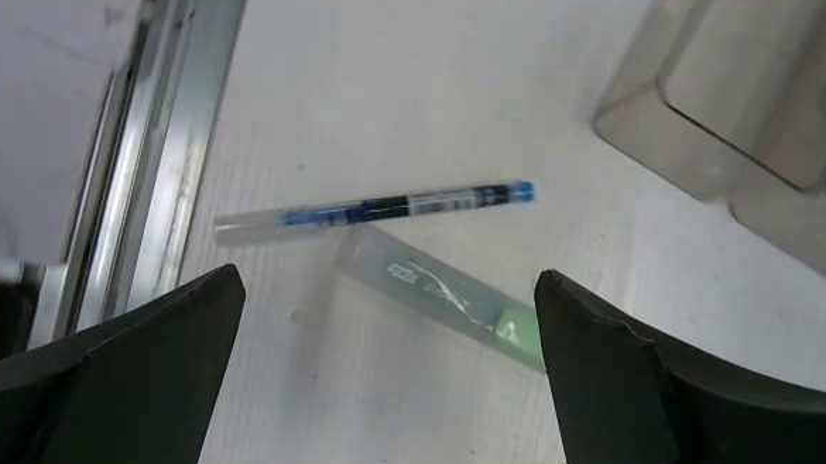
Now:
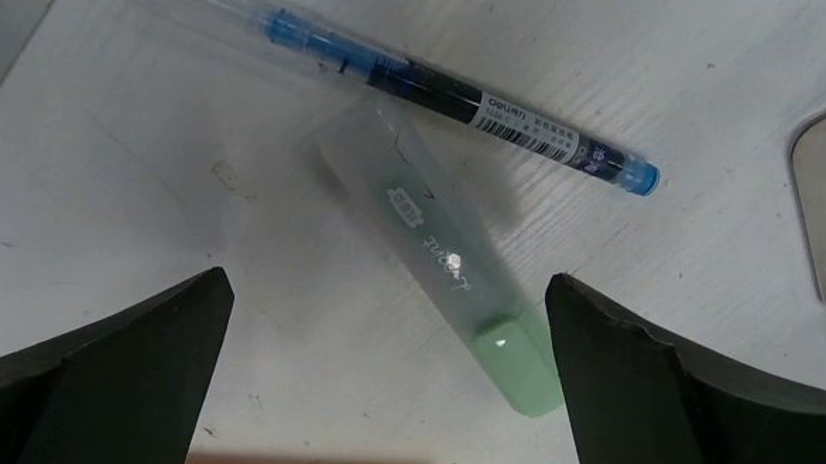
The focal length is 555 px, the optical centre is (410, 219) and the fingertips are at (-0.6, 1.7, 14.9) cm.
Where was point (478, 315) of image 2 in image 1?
[486, 320]
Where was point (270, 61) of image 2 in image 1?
[294, 240]
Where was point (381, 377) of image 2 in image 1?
[464, 412]
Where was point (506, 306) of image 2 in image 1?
[499, 305]
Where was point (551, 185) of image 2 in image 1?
[481, 224]
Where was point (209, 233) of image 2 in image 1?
[307, 360]
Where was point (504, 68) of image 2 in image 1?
[410, 179]
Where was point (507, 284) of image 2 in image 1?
[493, 292]
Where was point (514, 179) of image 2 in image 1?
[459, 233]
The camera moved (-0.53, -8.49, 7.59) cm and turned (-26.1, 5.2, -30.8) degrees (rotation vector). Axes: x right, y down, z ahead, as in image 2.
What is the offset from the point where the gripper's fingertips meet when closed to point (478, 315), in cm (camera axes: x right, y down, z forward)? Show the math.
In image 1: (486, 320)
Lens distortion: small
With the camera's turn undone = (486, 320) rotated by (26.1, -5.2, 30.8) degrees = (442, 86)
Shift in y = 86 - 315 = -229 px
Pixels from centre = 86 - 219 = -133 px
Depth = (focal length * move down - pixels from centre * move ahead) / shift = (555 * (-8.49) - (-133) * 7.59) / (-229) = (-4711.95 - (-1009.47)) / (-229) = -3702.48 / (-229) = 16.2 cm
Right of the camera = (x - centre x) * depth / focal length = (478 - 410) * 16.2 / 555 = 2.0 cm
Down from the camera = (y - centre y) * depth / focal length = (315 - 219) * 16.2 / 555 = 2.8 cm
Offset = (right, down, depth) - fingertips = (2.0, 2.8, 16.2) - (-0.6, 1.7, 14.9) = (2.6, 1.1, 1.3) cm
Between the fingers? maybe
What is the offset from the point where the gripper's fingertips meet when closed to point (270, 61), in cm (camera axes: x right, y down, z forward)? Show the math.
In image 1: (294, 240)
Lens distortion: small
With the camera's turn undone = (294, 240) rotated by (26.1, -5.2, 30.8) degrees = (305, -108)
Shift in y = -108 - 61 = -169 px
Pixels from centre = -108 - 219 = -327 px
Depth = (focal length * move down - pixels from centre * move ahead) / shift = (555 * (-8.49) - (-327) * 7.59) / (-169) = (-4711.95 - (-2481.93)) / (-169) = -2230.02 / (-169) = 13.2 cm
Right of the camera = (x - centre x) * depth / focal length = (270 - 410) * 13.2 / 555 = -3.3 cm
Down from the camera = (y - centre y) * depth / focal length = (61 - 219) * 13.2 / 555 = -3.8 cm
Offset = (right, down, depth) - fingertips = (-3.3, -3.8, 13.2) - (-0.6, 1.7, 14.9) = (-2.7, -5.5, -1.7) cm
Between the fingers? no
